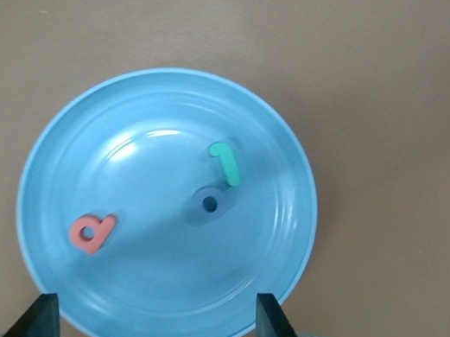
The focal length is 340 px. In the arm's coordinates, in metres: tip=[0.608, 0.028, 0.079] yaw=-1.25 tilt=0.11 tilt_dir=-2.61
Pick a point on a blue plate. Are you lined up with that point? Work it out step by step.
Blue plate: at (197, 243)
Spot straight below the gripper: (162, 239)
Offset right in the picture ≈ 0.024 m
Offset up in the picture ≈ -0.004 m
Picture right, in the arm's axes = (cos(yaw), sin(yaw)) = (cos(-1.25), sin(-1.25)) = (0.315, -0.949)
Picture up, in the arm's axes = (-sin(yaw), cos(yaw)) = (0.949, 0.315)
Move = offset right × picture right + offset up × picture up = 0.024 × (0.315, -0.949) + (-0.004) × (0.949, 0.315) = (0.004, -0.024) m
Goal = tip + move = (0.608, 0.028) + (0.004, -0.024) = (0.612, 0.004) m
Distance to move = √(0.004² + (-0.024)²) = 0.024 m
Lined up (within 0.02 m)? 0.024 ≥ 0.02, so no
